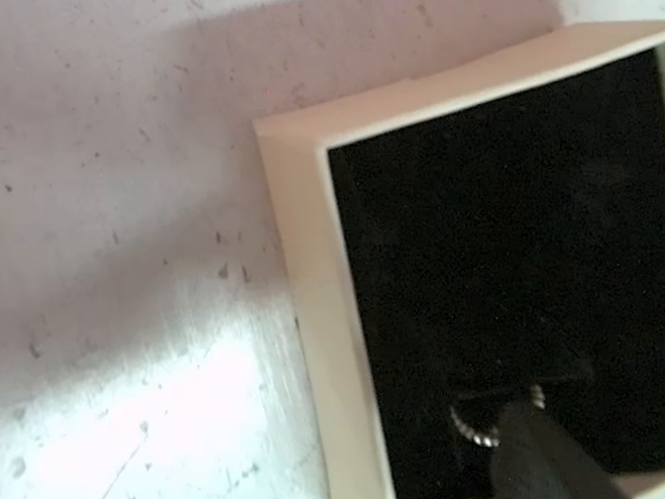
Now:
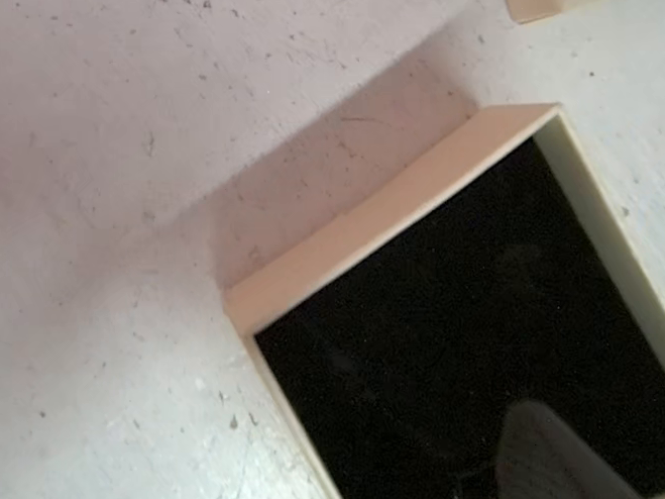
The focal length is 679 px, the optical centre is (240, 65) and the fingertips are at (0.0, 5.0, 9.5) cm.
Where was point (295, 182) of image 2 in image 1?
[363, 29]
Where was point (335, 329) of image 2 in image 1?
[377, 193]
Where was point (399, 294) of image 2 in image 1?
[458, 176]
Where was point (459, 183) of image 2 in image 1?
[566, 70]
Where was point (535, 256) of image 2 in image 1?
[617, 179]
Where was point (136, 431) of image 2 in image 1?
[113, 246]
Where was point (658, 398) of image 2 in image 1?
out of view
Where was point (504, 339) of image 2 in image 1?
[557, 260]
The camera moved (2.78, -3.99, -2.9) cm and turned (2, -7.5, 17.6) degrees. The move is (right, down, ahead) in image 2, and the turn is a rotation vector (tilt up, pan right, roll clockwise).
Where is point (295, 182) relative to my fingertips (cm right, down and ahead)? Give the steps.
In image 1: (363, 29)
Lens distortion: small
With the camera's turn undone = (363, 29) rotated by (-2, 7.5, -17.6) degrees = (442, 1)
Disparity in y = 1 - 182 = -181 px
Pixels from centre = 1 - 65 = -64 px
Depth = (focal length * move down - pixels from centre * move ahead) / disparity = (679 * (-3.99) - (-64) * (-2.9)) / (-181) = (-2709.21 - 185.6) / (-181) = -2894.81 / (-181) = 16.0 cm
Right of the camera ~ 1.3 cm
Down from the camera ~ 2.6 cm
From the fingertips = (right, down, depth) - fingertips = (1.3, 2.6, 16.0) - (0.0, 5.0, 9.5) = (1.3, -2.4, 6.5) cm
Would the fingertips close on that exact spot? no
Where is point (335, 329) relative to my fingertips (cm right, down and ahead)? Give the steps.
In image 1: (377, 193)
Lens distortion: small
With the camera's turn undone = (377, 193) rotated by (-2, 7.5, -17.6) degrees = (510, 159)
Disparity in x = 510 - 335 = 175 px
Pixels from centre = 510 - 240 = 270 px
Depth = (focal length * move right - pixels from centre * move ahead) / disparity = (679 * 2.78 - 270 * (-2.9)) / 175 = (1887.62 - (-783)) / 175 = 2670.62 / 175 = 15.3 cm
Right of the camera ~ 2.1 cm
Down from the camera ~ 5.6 cm
From the fingertips = (right, down, depth) - fingertips = (2.1, 5.6, 15.3) - (0.0, 5.0, 9.5) = (2.1, 0.6, 5.8) cm
Would the fingertips close on that exact spot? no
